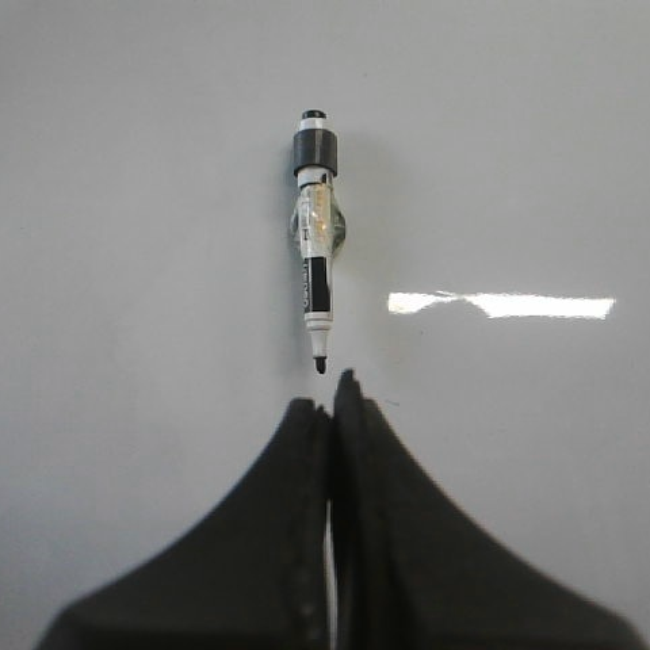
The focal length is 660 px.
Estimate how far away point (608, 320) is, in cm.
35.6
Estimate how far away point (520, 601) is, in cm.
6.2
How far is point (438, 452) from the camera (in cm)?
35.1
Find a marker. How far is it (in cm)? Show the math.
Location: (317, 220)
Edge pixels: (318, 111), (318, 371)
Size in the image = 371 - 111 = 260 px
Real size ≈ 13.6 cm
Depth = focal length * real size / size in the image = 660 * 13.6 / 260 = 34.5 cm
